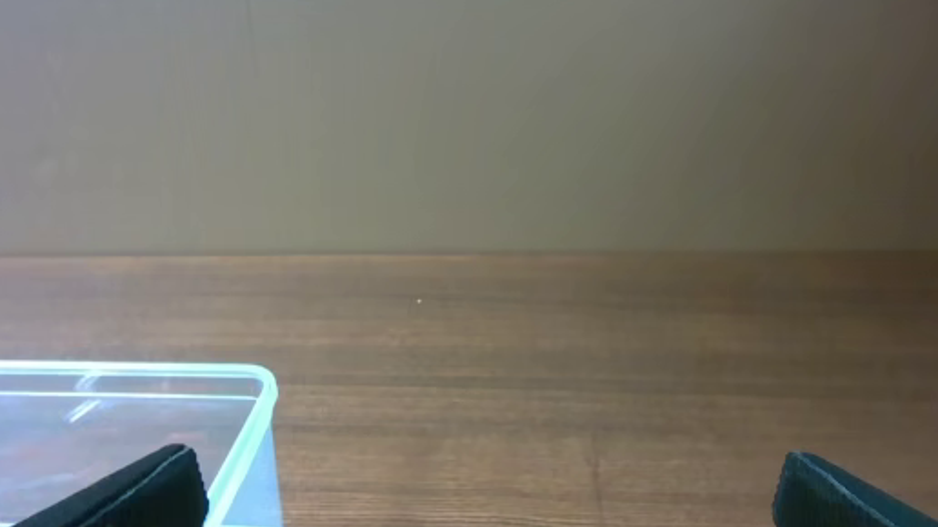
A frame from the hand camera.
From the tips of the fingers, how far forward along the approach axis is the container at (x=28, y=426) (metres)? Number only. 0.161
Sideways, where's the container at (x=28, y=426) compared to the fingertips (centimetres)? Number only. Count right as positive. -23.5
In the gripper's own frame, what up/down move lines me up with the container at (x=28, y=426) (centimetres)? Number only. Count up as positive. -12.8
